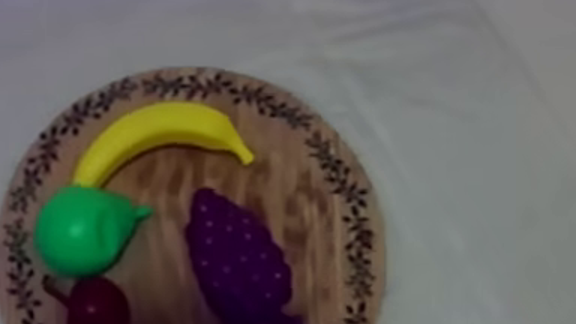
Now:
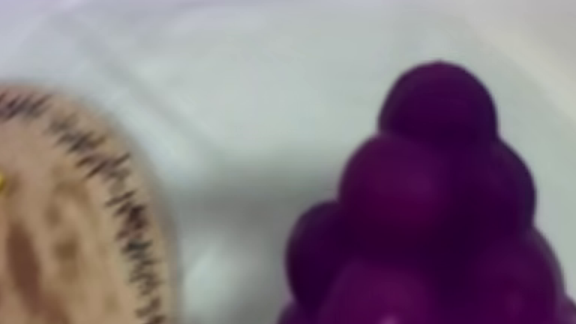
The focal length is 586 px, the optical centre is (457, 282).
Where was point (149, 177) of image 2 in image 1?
[382, 215]
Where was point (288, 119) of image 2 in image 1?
[485, 218]
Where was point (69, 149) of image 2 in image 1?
[324, 164]
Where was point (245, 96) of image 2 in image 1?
[460, 189]
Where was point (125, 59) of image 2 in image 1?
[380, 120]
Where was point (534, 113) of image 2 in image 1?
out of view
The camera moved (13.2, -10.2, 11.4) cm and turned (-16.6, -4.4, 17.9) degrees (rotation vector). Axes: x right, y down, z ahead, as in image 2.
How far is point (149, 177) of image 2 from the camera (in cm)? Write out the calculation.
In image 1: (382, 215)
Lens distortion: too large to triangulate
Estimated depth ≈ 32.5 cm
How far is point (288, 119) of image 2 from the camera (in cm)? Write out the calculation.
In image 1: (485, 218)
Lens distortion: too large to triangulate
Estimated depth ≈ 36.3 cm
